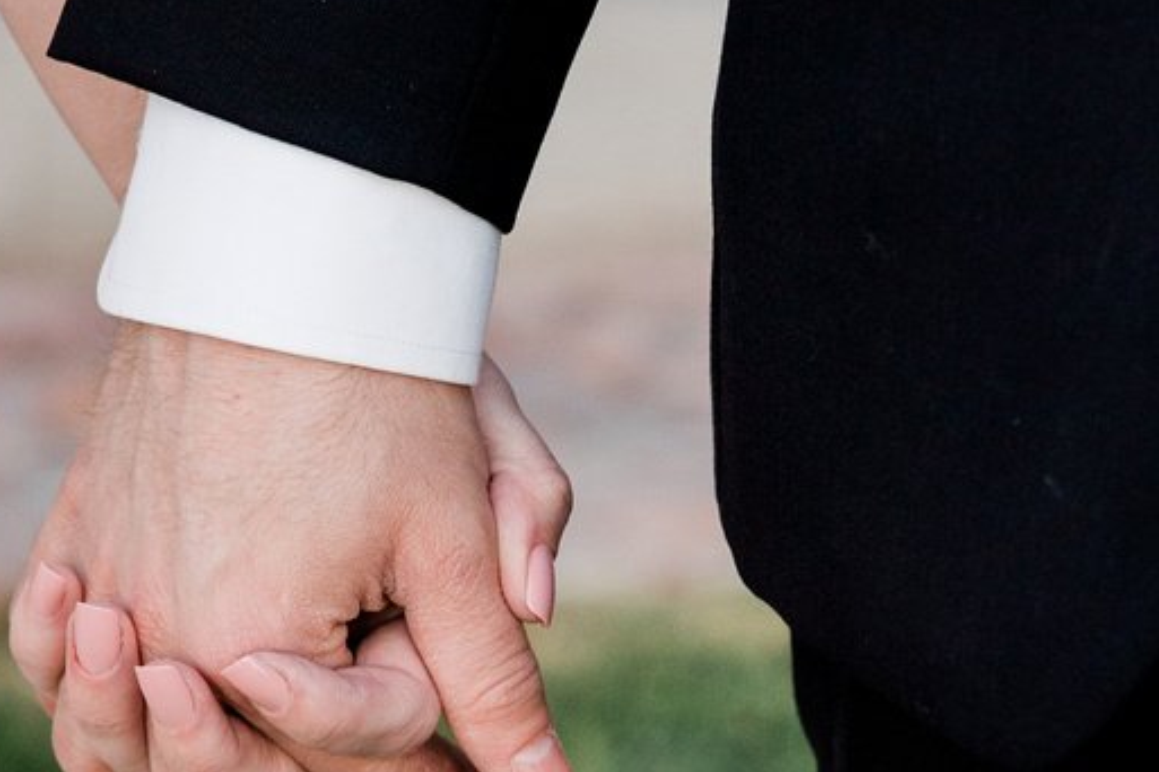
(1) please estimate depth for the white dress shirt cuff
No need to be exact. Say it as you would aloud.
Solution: one hundred nineteen centimetres
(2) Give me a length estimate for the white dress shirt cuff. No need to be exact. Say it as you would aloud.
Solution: eight centimetres
